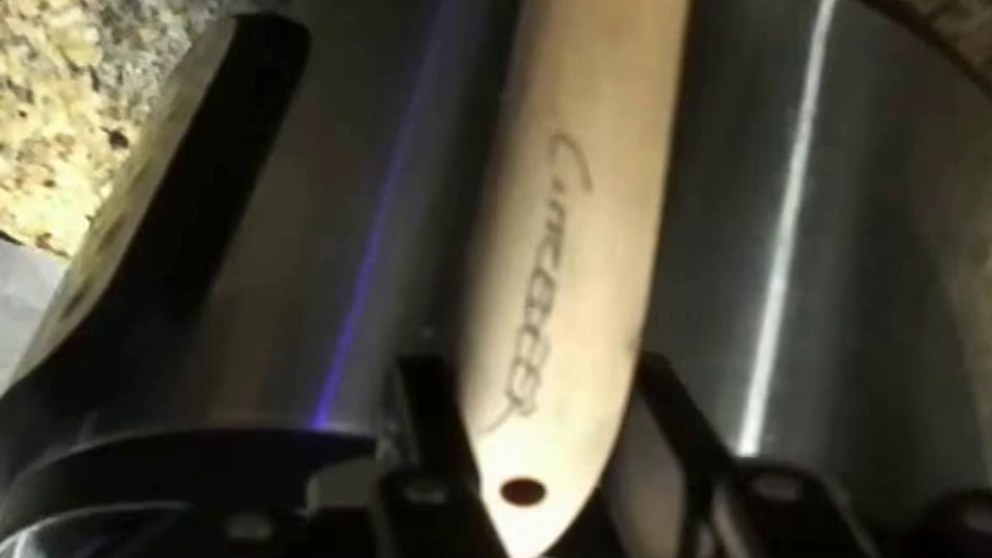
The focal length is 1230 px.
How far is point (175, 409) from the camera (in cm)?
21.7
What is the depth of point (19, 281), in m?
0.84
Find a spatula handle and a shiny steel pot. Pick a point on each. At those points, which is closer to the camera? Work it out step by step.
Spatula handle: pixel (602, 56), depth ≈ 15.0 cm
Shiny steel pot: pixel (797, 207), depth ≈ 23.5 cm
Comparison: 15.0 < 23.5
Answer: spatula handle
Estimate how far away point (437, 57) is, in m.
0.26
